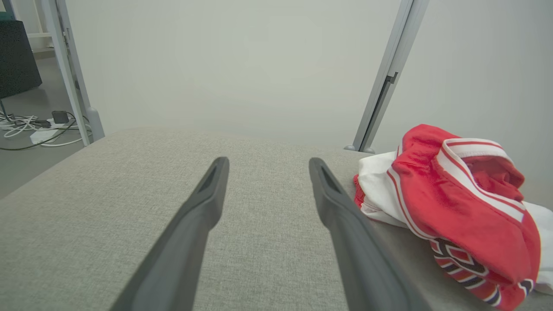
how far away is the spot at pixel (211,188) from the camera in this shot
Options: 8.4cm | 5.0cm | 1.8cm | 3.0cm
8.4cm
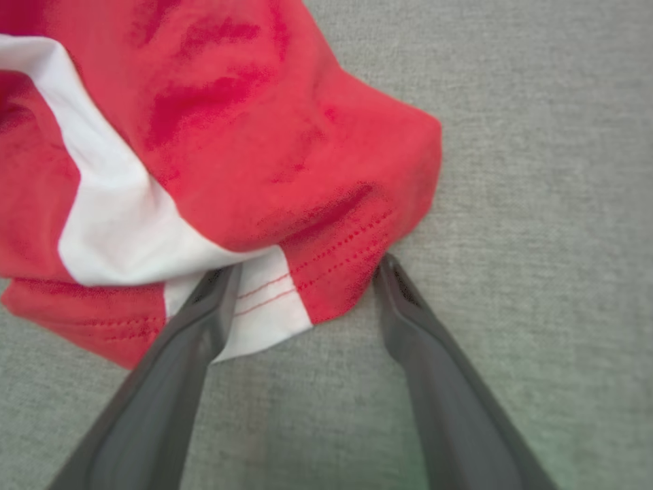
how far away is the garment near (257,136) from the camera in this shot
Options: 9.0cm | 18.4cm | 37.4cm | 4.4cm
9.0cm
